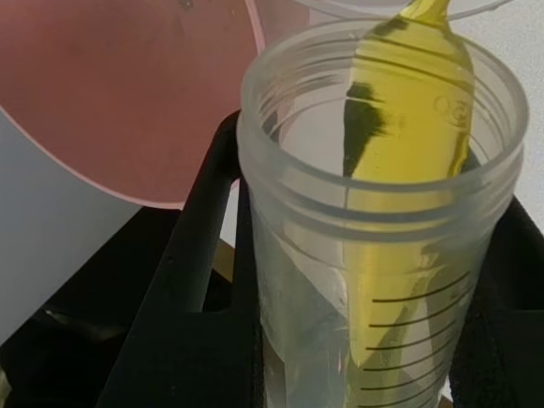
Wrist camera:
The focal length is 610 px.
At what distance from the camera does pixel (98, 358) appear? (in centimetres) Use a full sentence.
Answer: Pixel (98, 358) has a depth from the camera of 81.2 centimetres.
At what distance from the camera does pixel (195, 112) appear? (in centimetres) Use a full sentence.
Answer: Pixel (195, 112) has a depth from the camera of 24.7 centimetres.
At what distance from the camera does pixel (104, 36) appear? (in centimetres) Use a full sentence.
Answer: Pixel (104, 36) has a depth from the camera of 25.6 centimetres.
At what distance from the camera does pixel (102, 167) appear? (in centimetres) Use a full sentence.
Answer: Pixel (102, 167) has a depth from the camera of 24.1 centimetres.
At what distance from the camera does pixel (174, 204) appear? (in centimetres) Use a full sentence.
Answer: Pixel (174, 204) has a depth from the camera of 22.0 centimetres.
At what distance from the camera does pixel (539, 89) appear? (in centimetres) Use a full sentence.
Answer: Pixel (539, 89) has a depth from the camera of 20.5 centimetres.
